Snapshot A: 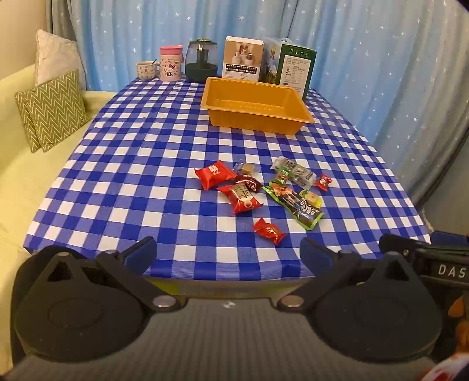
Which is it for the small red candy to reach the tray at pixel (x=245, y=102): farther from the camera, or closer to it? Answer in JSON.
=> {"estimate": "farther"}
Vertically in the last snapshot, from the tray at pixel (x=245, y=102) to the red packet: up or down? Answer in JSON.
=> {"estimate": "down"}
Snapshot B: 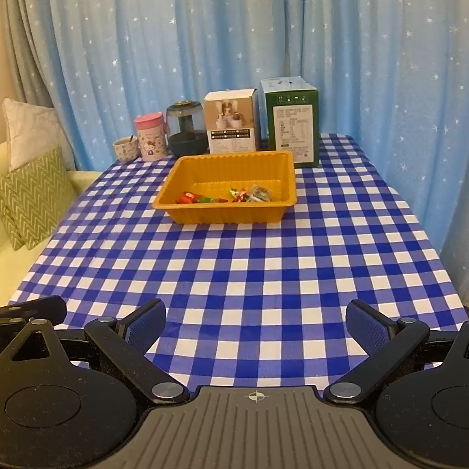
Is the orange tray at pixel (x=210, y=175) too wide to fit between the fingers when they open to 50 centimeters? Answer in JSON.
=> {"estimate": false}
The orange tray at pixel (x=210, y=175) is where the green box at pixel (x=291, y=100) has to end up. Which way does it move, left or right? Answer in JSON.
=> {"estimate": "left"}
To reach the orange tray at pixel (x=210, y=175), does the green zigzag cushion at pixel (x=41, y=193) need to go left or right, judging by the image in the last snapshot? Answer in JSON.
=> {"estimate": "right"}
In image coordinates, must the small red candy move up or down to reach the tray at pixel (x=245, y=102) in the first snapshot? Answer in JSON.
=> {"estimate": "up"}
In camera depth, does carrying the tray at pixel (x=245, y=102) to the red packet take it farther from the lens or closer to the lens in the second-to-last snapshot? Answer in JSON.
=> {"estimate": "closer"}
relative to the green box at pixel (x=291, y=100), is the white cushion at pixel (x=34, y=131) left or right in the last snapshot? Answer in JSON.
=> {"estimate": "left"}
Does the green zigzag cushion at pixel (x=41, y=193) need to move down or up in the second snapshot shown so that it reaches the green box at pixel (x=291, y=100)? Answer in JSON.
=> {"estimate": "up"}
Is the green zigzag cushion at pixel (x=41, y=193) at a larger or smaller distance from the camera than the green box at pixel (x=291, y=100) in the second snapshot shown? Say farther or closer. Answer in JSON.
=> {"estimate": "farther"}
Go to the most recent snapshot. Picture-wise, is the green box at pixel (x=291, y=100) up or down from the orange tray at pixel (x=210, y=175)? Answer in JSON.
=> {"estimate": "up"}
